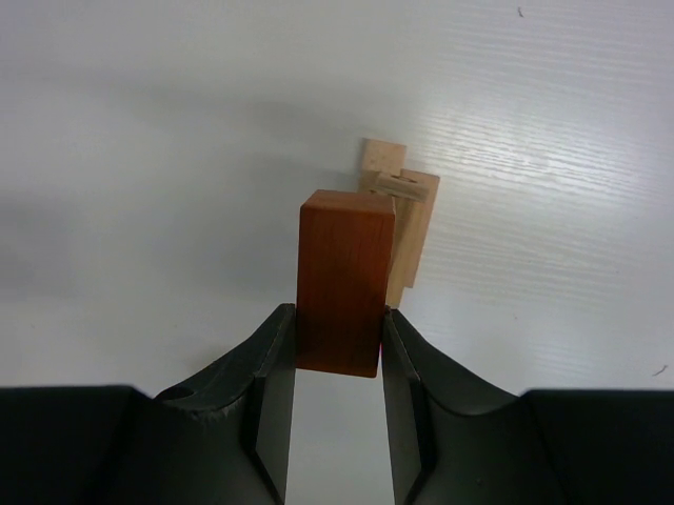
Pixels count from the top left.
Which has the larger distance to the camera, the spot at [551, 43] or the spot at [328, 347]? -> The spot at [551, 43] is further away.
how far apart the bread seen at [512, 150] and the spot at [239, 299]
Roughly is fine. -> I can't tell, because I don't see any bread.
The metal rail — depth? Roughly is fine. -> No metal rail in view, so I can't say.
